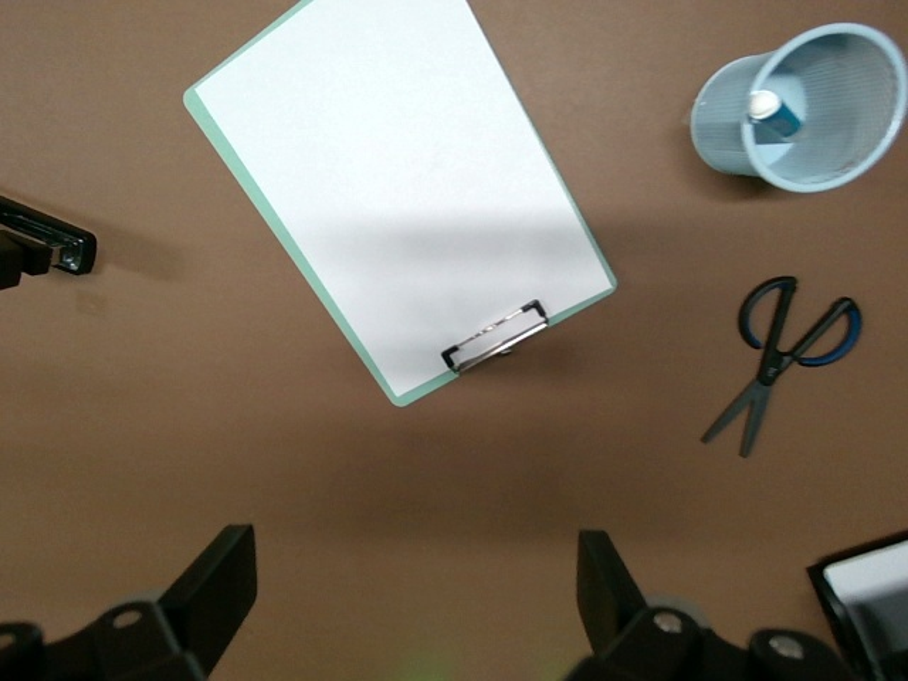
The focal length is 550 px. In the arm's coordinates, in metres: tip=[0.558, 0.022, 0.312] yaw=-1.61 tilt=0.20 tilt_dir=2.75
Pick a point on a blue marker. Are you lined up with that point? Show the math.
Blue marker: at (768, 111)
Where the gripper would land: (467, 302)
Gap right in the picture ≈ 0.171 m
Gap up in the picture ≈ 0.137 m
Picture right, in the arm's axes = (cos(yaw), sin(yaw)) = (cos(-1.61), sin(-1.61)) = (-0.039, -0.999)
Picture up, in the arm's axes = (-sin(yaw), cos(yaw)) = (0.999, -0.039)
Move = gap right * picture right + gap up * picture up = 0.171 * (-0.039, -0.999) + 0.137 * (0.999, -0.039) = (0.130, -0.176) m
Target = tip + move = (0.558, 0.022) + (0.130, -0.176) = (0.688, -0.154) m
Length of the move = sqrt(0.130^2 + (-0.176)^2) = 0.219 m
Lined up (within 0.02 m)? 0.219 >= 0.02, so no
